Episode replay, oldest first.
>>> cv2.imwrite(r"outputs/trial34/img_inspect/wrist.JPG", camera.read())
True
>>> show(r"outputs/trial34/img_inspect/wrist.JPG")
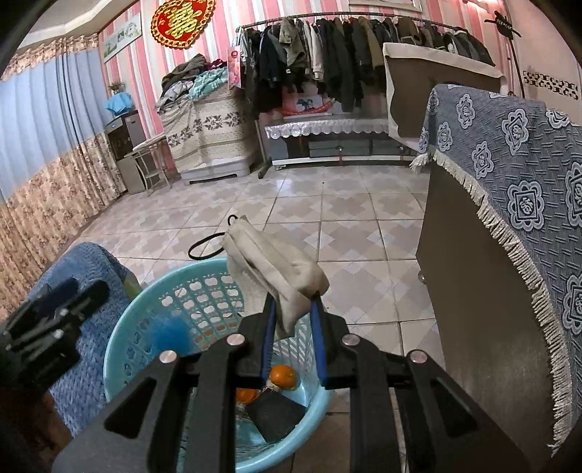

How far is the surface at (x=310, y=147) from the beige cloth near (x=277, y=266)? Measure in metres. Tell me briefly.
Around 1.83 metres, point to point.

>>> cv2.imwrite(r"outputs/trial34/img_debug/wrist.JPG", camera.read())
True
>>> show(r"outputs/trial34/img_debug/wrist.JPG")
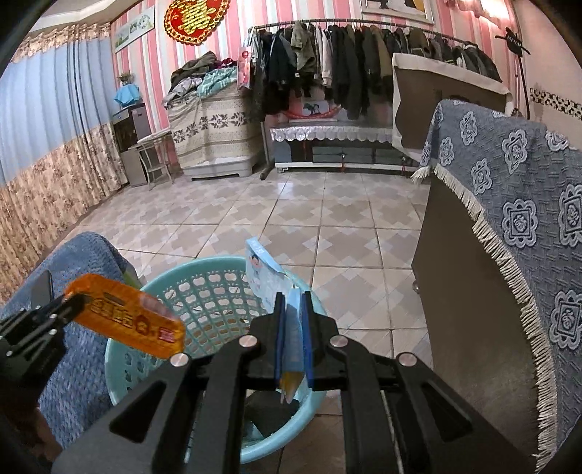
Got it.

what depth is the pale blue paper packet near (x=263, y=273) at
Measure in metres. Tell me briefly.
Estimated at 0.19 metres.

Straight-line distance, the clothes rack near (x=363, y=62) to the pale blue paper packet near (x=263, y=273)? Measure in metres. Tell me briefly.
Around 1.72 metres.

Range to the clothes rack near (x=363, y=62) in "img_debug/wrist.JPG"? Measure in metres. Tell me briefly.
About 1.17 metres.

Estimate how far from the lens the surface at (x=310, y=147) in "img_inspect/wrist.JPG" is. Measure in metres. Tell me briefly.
1.76 metres from the camera.

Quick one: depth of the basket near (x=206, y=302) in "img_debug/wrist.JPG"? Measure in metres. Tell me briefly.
Roughly 0.31 metres from the viewpoint.

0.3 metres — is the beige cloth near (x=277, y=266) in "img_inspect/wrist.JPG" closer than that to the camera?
yes

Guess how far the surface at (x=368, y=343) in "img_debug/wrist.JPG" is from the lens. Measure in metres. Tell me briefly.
Roughly 0.66 metres.

